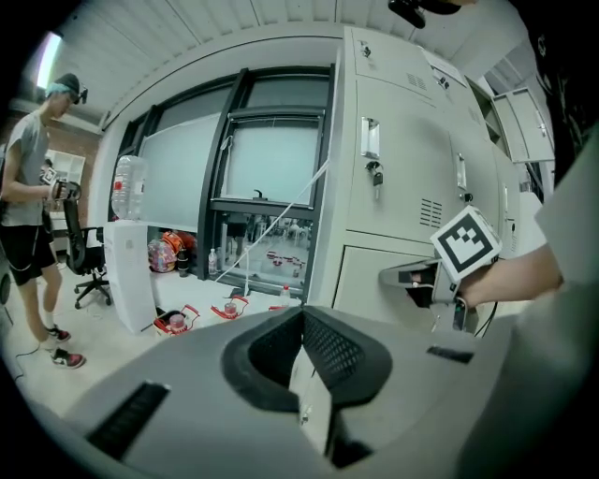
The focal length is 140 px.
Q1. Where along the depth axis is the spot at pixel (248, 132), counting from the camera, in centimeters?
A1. 100.4cm.

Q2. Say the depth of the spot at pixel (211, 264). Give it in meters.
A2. 1.093m.

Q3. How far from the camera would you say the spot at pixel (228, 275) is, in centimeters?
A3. 115.6cm.

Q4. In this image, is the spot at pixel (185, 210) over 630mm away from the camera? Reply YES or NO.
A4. YES.

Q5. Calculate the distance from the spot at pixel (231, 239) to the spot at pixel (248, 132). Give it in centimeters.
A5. 95.5cm.

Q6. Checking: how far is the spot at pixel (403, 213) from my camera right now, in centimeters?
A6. 26.3cm.

